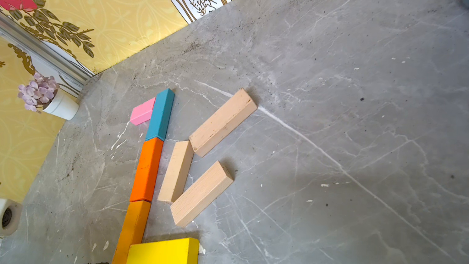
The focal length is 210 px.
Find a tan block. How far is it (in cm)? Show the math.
Position in the image: (201, 194)
Edges: (174, 220), (225, 171)
Size in the image = √((225 - 174)² + (220 - 171)²) = 71 px
True size ≈ 7.7 cm
Depth = focal length × true size / size in the image = 210 × 7.7 / 71 = 22.8 cm
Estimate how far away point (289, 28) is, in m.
0.288
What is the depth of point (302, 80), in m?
0.239
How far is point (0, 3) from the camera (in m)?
0.539
